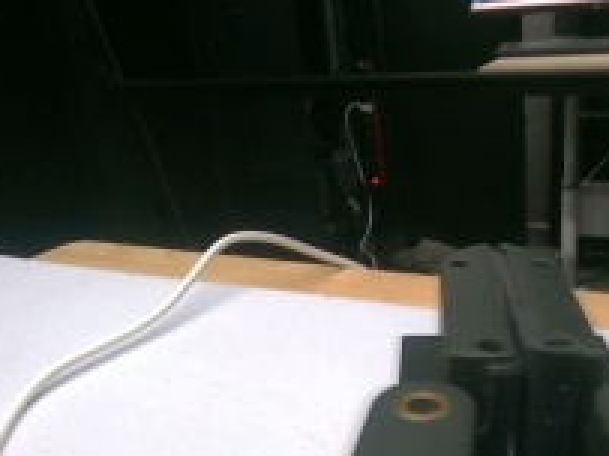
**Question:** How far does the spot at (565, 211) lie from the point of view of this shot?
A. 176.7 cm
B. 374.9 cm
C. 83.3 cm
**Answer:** A

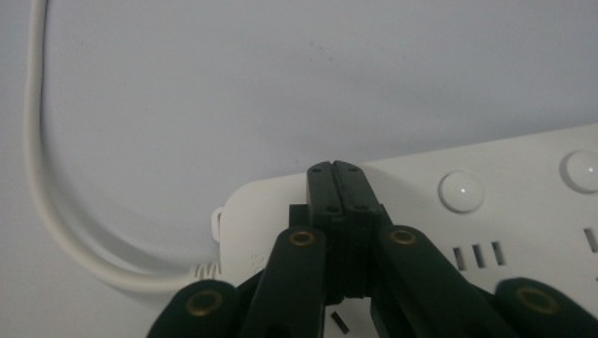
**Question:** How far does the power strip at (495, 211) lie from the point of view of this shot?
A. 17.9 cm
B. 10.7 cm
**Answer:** B

